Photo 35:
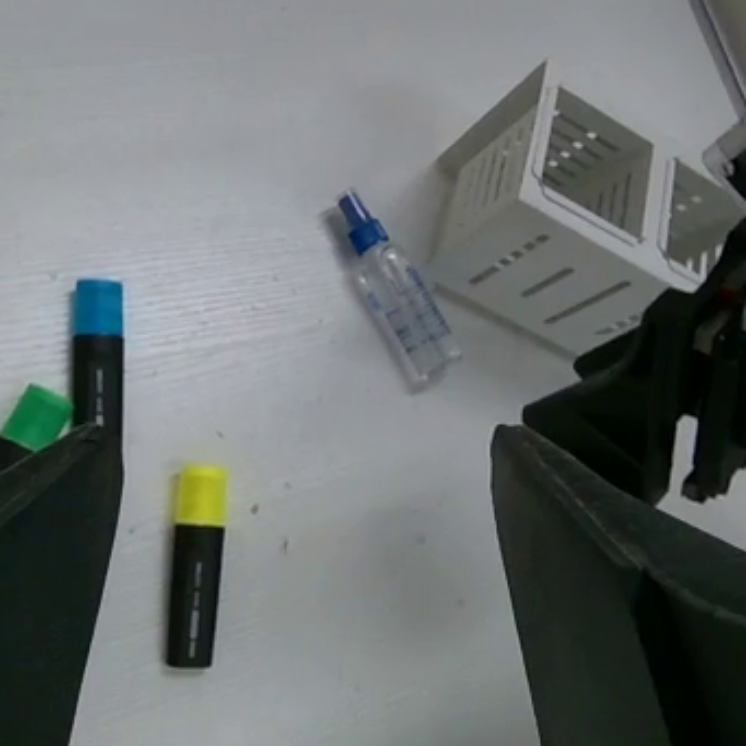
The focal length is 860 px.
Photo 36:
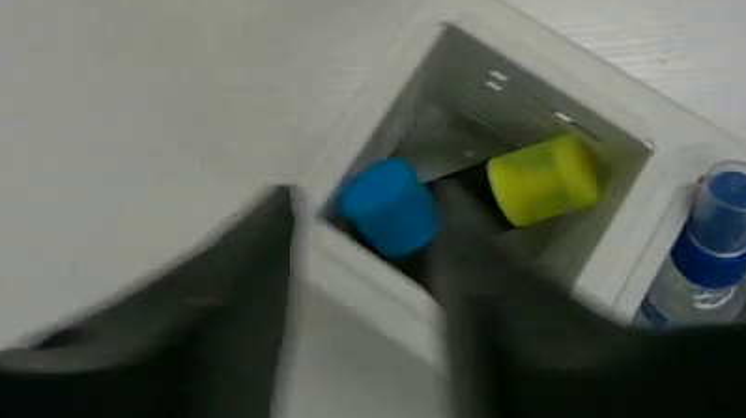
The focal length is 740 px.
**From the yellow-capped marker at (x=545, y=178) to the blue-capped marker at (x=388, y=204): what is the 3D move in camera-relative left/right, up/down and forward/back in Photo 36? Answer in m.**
left 0.053 m; down 0.006 m; back 0.023 m

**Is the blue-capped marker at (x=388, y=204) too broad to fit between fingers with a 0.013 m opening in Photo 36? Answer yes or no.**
yes

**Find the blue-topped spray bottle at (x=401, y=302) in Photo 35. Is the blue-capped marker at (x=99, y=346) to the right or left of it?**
left

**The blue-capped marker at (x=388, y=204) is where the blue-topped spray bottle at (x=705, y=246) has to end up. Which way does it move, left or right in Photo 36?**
left

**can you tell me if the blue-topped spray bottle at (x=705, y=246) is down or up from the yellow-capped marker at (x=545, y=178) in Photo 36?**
down

